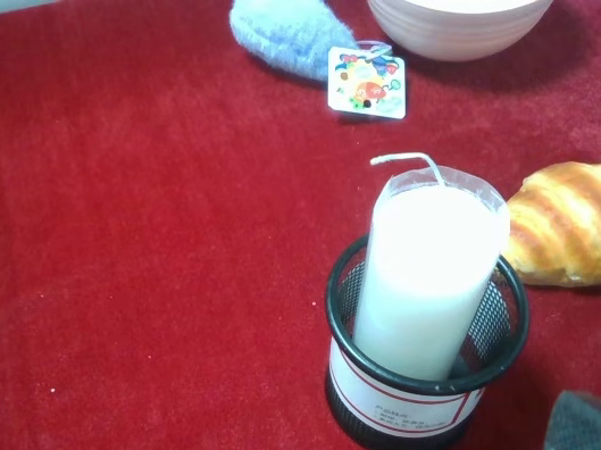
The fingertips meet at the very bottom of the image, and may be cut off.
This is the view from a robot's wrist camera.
the cup @ (408, 399) lateral offset from the gripper axis - right: 69 millimeters
lens-to-cup @ (408, 399) distance - 301 millimeters
depth at the candle @ (432, 280) - 258 millimeters
the candle @ (432, 280) left/right from fingers - right: 68 millimeters
